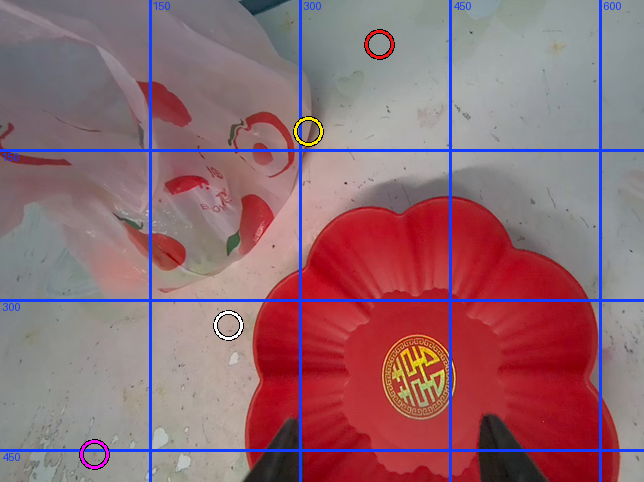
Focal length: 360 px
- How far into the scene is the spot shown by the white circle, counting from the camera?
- ~38 cm
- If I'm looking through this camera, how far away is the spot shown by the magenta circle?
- ~41 cm
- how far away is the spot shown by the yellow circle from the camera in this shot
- ~38 cm
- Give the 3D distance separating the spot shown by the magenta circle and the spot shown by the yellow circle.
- ~37 cm
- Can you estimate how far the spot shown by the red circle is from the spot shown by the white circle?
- ~33 cm
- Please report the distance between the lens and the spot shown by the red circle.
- ~39 cm
